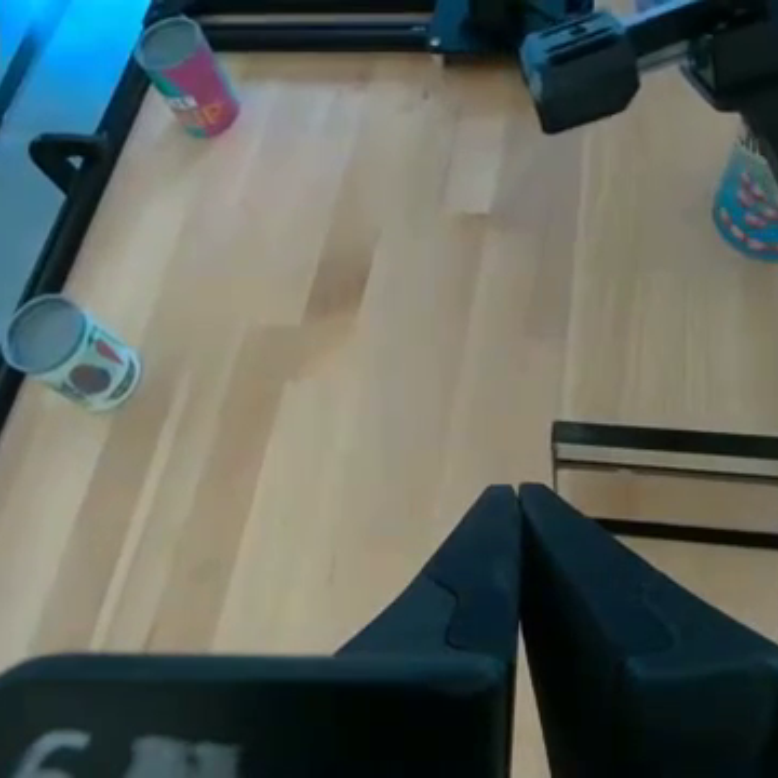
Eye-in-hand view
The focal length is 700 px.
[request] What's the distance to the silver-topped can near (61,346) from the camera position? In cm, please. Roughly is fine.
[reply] 52 cm
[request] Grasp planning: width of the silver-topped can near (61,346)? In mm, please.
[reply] 61 mm
